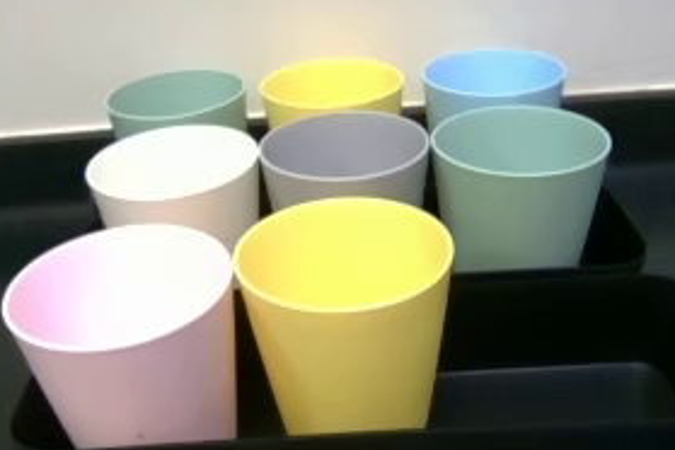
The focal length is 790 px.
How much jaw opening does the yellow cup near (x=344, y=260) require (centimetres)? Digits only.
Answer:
6.5
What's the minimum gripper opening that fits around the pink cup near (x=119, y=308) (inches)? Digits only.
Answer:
2.7
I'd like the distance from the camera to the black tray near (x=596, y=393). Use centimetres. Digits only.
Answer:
33.5
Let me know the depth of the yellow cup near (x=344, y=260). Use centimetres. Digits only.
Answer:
30.8
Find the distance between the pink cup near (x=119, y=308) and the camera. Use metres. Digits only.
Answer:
0.294
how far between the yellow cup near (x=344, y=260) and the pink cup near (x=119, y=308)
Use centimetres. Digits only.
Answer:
8.7
